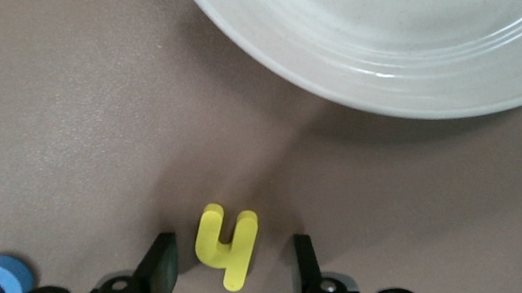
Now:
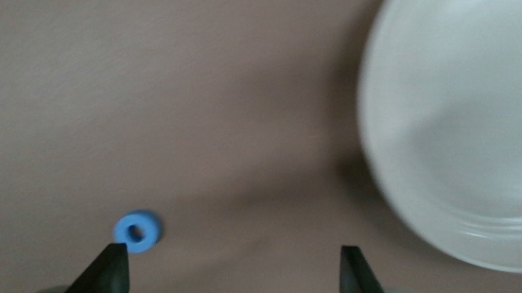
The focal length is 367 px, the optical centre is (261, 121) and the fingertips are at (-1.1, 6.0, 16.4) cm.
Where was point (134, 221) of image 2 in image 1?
out of view
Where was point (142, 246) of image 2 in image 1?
out of view
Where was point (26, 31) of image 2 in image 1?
out of view
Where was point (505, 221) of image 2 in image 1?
[497, 33]
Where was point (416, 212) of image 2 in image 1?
[369, 89]
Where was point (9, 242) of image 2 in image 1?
out of view
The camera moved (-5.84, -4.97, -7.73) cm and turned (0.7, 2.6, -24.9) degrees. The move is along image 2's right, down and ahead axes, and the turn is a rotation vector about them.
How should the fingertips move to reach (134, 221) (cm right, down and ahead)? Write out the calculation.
Same point in image 1: out of view, so can't triangulate
Depth by eye ~ 21.9 cm
Right of the camera = (x - centre x) * depth / focal length = (134 - 261) * 21.9 / 367 = -7.6 cm
Down from the camera = (y - centre y) * depth / focal length = (221 - 121) * 21.9 / 367 = 6.0 cm
Offset = (right, down, depth) - fingertips = (-7.6, 6.0, 21.9) - (-1.1, 6.0, 16.4) = (-6.5, 0.0, 5.5) cm
Between the fingers? no
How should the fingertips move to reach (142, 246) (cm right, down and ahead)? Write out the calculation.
Same point in image 1: out of view, so can't triangulate
Depth by eye ~ 22.1 cm
Right of the camera = (x - centre x) * depth / focal length = (142 - 261) * 22.1 / 367 = -7.2 cm
Down from the camera = (y - centre y) * depth / focal length = (246 - 121) * 22.1 / 367 = 7.5 cm
Offset = (right, down, depth) - fingertips = (-7.2, 7.5, 22.1) - (-1.1, 6.0, 16.4) = (-6.1, 1.5, 5.7) cm
Between the fingers? no
